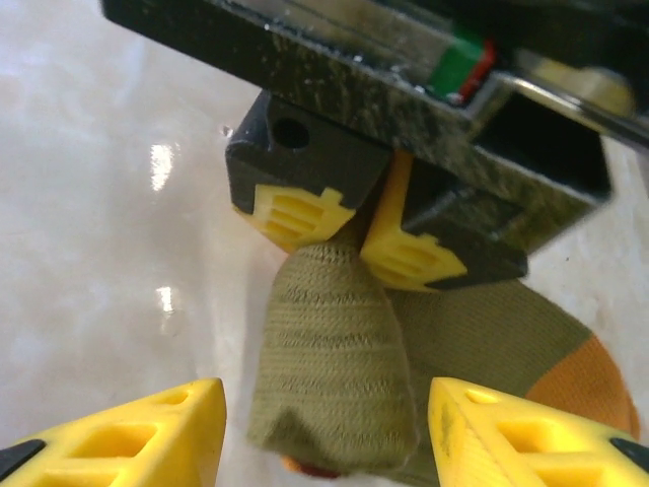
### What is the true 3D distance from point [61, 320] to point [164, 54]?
9.6cm

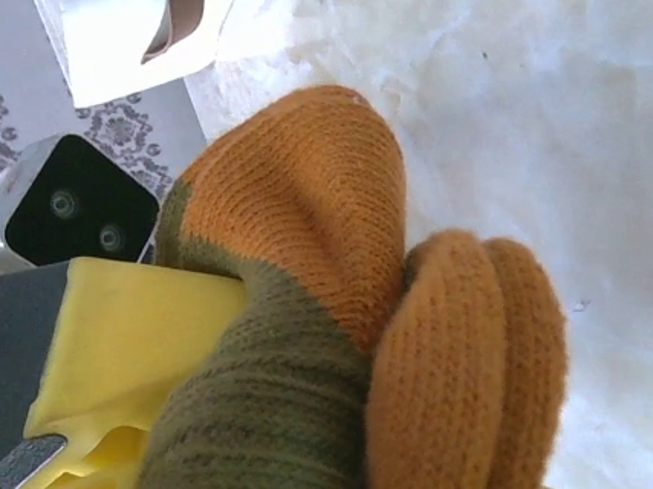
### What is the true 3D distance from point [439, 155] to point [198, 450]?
18.3cm

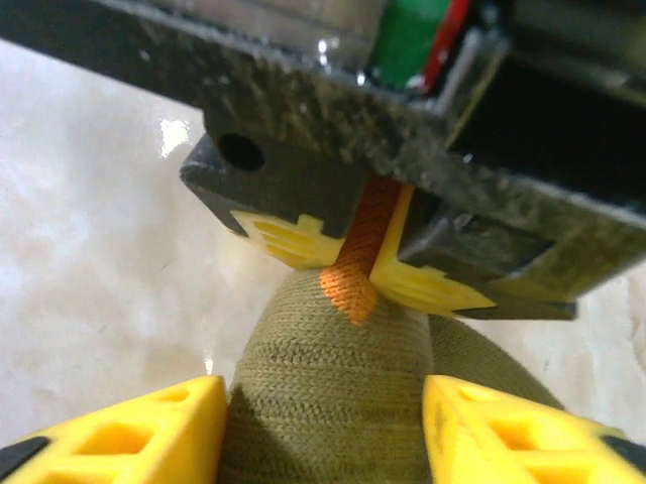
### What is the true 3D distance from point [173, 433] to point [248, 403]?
2.1cm

